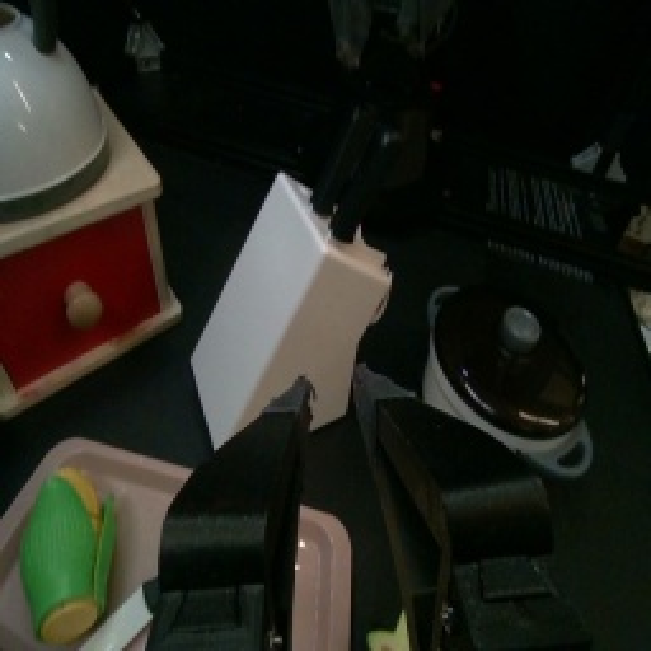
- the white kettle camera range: 0.265 m
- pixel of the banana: not visible
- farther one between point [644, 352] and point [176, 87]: point [176, 87]
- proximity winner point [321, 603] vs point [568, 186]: point [321, 603]
